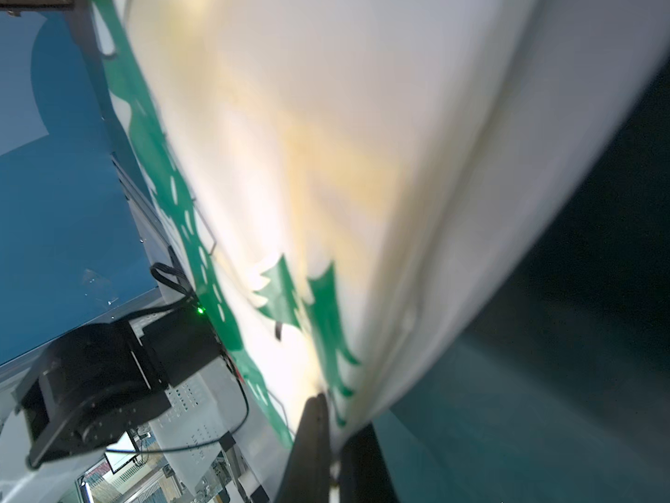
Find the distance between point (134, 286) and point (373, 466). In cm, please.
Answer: Straight line: 68.6 centimeters.
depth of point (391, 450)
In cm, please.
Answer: Point (391, 450) sits about 16.8 centimeters away.
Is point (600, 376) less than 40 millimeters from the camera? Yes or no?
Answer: no
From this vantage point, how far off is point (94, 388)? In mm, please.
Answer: 238 millimeters or so.
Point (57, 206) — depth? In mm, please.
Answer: Somewhere near 448 millimeters.
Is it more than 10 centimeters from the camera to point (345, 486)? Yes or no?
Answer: no
